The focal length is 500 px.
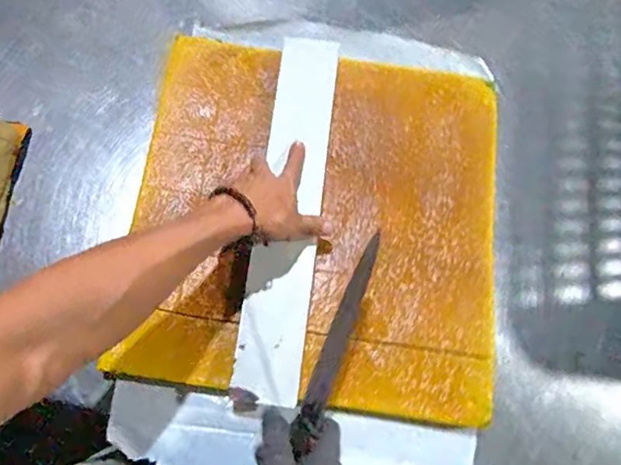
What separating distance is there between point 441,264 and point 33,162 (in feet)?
1.71

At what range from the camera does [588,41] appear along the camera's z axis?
75.9 cm

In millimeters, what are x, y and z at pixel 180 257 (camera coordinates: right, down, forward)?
(-105, 20, 395)

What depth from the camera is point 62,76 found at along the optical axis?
659 millimetres

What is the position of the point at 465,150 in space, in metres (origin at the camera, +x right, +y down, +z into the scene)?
(0.190, -0.101, 0.632)

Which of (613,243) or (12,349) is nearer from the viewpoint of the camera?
(12,349)

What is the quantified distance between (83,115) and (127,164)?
96 mm

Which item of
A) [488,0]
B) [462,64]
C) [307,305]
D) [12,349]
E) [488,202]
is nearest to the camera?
[12,349]

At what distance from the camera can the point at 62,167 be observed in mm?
615

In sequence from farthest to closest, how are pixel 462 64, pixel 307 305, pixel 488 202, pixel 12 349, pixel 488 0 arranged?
pixel 488 0 → pixel 462 64 → pixel 488 202 → pixel 307 305 → pixel 12 349

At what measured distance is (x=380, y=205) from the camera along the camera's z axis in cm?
60.2

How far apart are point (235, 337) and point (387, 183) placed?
0.839 feet

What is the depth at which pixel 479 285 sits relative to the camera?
0.58 m

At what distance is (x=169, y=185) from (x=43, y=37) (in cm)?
30.0

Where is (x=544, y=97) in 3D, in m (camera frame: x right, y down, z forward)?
(0.360, -0.209, 0.800)

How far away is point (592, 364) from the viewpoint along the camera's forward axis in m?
0.61

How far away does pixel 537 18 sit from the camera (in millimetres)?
774

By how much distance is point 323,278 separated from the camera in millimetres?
579

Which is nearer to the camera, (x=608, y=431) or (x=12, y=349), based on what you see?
(x=12, y=349)

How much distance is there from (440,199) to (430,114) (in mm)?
111

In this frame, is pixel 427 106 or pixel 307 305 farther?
pixel 427 106

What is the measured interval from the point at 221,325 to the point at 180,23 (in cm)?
43.9

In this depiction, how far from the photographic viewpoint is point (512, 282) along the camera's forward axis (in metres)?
0.63
